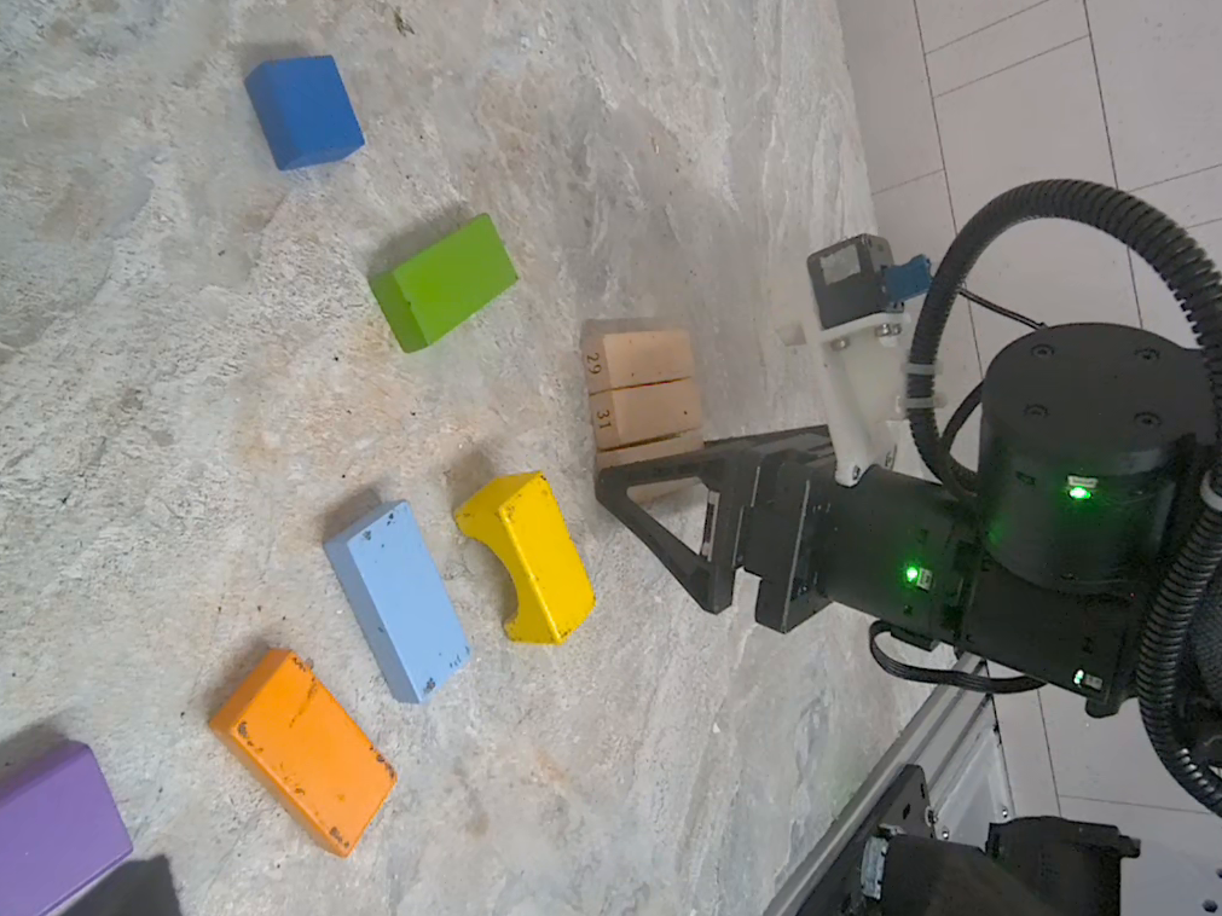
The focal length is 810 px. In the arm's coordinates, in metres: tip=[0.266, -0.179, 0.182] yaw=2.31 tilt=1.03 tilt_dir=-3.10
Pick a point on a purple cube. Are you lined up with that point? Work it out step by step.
Purple cube: pixel (44, 839)
Going straight down, the gripper lands at: (69, 785)
Offset right in the image ≈ -0.004 m
Offset up in the image ≈ -0.011 m
Image right, in the arm's axes = (cos(yaw), sin(yaw)) = (cos(2.31), sin(2.31)) = (-0.674, 0.739)
Image up, in the arm's axes = (-sin(yaw), cos(yaw)) = (-0.739, -0.674)
Move = offset right × image right + offset up × image up = -0.004 × (-0.674, 0.739) + (-0.011) × (-0.739, -0.674) = (0.011, 0.004) m
Goal = tip + move = (0.266, -0.179) + (0.011, 0.004) = (0.277, -0.175) m
Length of the move = √(0.011² + 0.004²) = 0.012 m
Lined up (within 0.02 m)? 0.012 < 0.02, so yes
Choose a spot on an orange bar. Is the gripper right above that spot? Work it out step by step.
Orange bar: pixel (285, 724)
Going straight down, the gripper lands at: (69, 785)
Offset right in the image ≈ 0.058 m
Offset up in the image ≈ 0.010 m
Image right, in the arm's axes = (cos(yaw), sin(yaw)) = (cos(2.31), sin(2.31)) = (-0.674, 0.739)
Image up, in the arm's axes = (-sin(yaw), cos(yaw)) = (-0.739, -0.674)
Move = offset right × image right + offset up × image up = 0.058 × (-0.674, 0.739) + 0.010 × (-0.739, -0.674) = (-0.046, 0.036) m
Goal = tip + move = (0.266, -0.179) + (-0.046, 0.036) = (0.220, -0.143) m
Length of the move = √((-0.046)² + 0.036²) = 0.058 m
Lined up (within 0.02 m)? 0.058 ≥ 0.02, so no
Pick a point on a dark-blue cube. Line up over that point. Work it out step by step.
Dark-blue cube: pixel (301, 104)
Going straight down, the gripper lands at: (69, 785)
Offset right in the image ≈ 0.043 m
Offset up in the image ≈ 0.198 m
Image right, in the arm's axes = (cos(yaw), sin(yaw)) = (cos(2.31), sin(2.31)) = (-0.674, 0.739)
Image up, in the arm's axes = (-sin(yaw), cos(yaw)) = (-0.739, -0.674)
Move = offset right × image right + offset up × image up = 0.043 × (-0.674, 0.739) + 0.198 × (-0.739, -0.674) = (-0.175, -0.102) m
Goal = tip + move = (0.266, -0.179) + (-0.175, -0.102) = (0.091, -0.281) m
Length of the move = √((-0.175)² + (-0.102)²) = 0.203 m
Lined up before the move (within 0.02 m)? 0.203 ≥ 0.02, so no
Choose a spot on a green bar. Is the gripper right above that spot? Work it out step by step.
Green bar: pixel (446, 280)
Going straight down, the gripper lands at: (69, 785)
Offset right in the image ≈ 0.108 m
Offset up in the image ≈ 0.160 m
Image right, in the arm's axes = (cos(yaw), sin(yaw)) = (cos(2.31), sin(2.31)) = (-0.674, 0.739)
Image up, in the arm's axes = (-sin(yaw), cos(yaw)) = (-0.739, -0.674)
Move = offset right × image right + offset up × image up = 0.108 × (-0.674, 0.739) + 0.160 × (-0.739, -0.674) = (-0.191, -0.028) m
Goal = tip + move = (0.266, -0.179) + (-0.191, -0.028) = (0.075, -0.207) m
Length of the move = √((-0.191)² + (-0.028)²) = 0.193 m
Lined up (within 0.02 m)? 0.193 ≥ 0.02, so no
